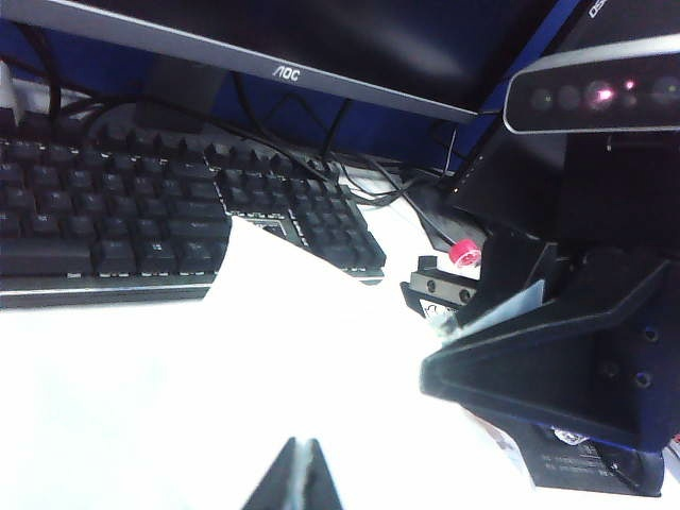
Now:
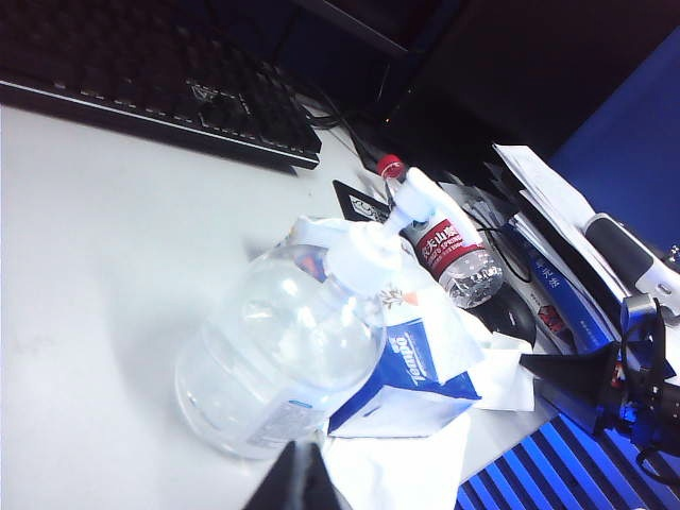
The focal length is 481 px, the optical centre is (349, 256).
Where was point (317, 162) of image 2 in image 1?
[382, 277]
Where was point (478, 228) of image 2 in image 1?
hidden
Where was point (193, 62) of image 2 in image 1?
[234, 189]
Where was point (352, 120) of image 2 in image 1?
[414, 189]
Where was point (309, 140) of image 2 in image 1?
[373, 255]
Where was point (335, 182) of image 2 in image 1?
[402, 284]
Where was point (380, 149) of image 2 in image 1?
[448, 217]
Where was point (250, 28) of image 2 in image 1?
[296, 108]
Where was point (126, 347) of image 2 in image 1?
out of view
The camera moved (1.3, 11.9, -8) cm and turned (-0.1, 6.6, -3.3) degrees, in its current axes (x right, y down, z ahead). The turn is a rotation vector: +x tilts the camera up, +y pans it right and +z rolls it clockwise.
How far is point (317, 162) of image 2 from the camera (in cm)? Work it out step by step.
Same point in image 1: (382, 277)
Lens distortion: small
Corrected for the turn = (382, 277) rotated by (0.1, -6.6, 3.3) degrees = (325, 276)
Shift in y = 276 - 162 = 114 px
Pixels from centre = 276 - 256 = 20 px
Depth = (focal length * move down - pixels from centre * move ahead) / shift = (481 * 11.9 - 20 * (-8)) / 114 = (5723.9 - (-160)) / 114 = 5883.9 / 114 = 51.6 cm
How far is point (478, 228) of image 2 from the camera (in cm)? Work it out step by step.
Same point in image 1: hidden, so can't triangulate
Depth by eye ≈ 68.9 cm
